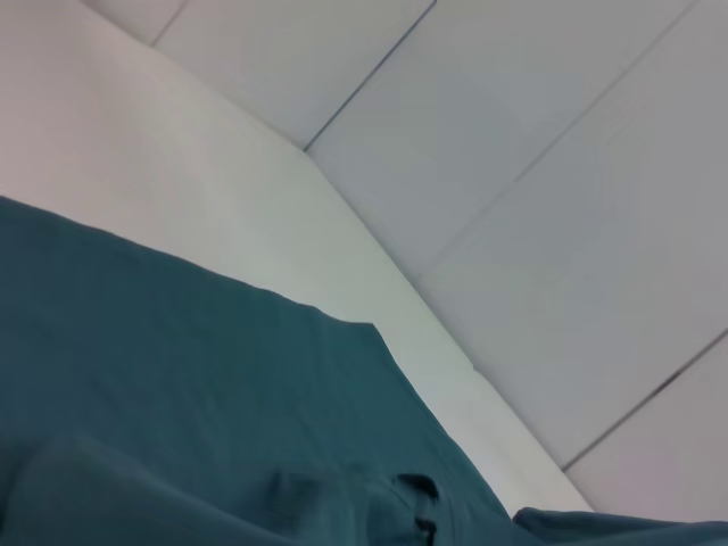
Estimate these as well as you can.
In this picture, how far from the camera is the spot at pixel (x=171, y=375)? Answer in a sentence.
The spot at pixel (x=171, y=375) lies at roughly 41.2 cm from the camera.
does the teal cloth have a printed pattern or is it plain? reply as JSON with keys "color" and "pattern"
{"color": "teal", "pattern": "plain"}
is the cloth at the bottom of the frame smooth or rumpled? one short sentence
It's rumpled, with raised folds.
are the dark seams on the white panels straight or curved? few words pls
straight lines
